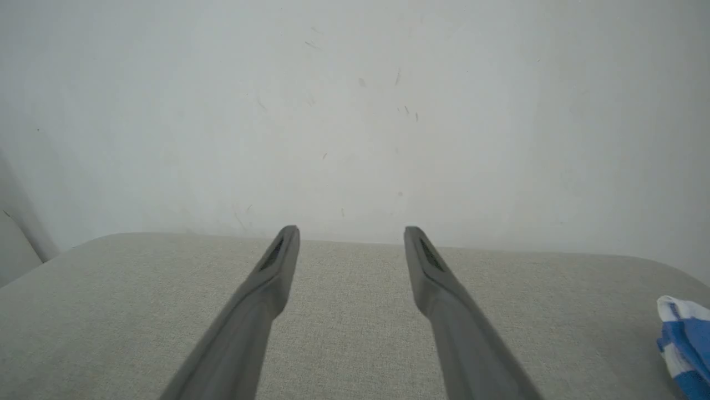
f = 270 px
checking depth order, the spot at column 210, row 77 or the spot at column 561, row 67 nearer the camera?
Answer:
spot at column 561, row 67
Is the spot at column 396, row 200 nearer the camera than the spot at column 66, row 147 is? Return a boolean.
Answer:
True
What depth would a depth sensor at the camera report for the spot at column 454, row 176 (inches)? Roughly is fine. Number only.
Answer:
21
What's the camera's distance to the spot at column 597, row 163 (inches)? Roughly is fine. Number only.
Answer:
18
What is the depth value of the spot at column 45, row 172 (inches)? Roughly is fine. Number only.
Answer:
28
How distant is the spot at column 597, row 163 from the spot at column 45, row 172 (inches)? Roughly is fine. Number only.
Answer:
51
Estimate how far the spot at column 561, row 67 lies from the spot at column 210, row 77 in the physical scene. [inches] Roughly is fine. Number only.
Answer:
24
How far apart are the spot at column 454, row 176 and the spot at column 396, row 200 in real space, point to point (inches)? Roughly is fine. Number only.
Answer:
5
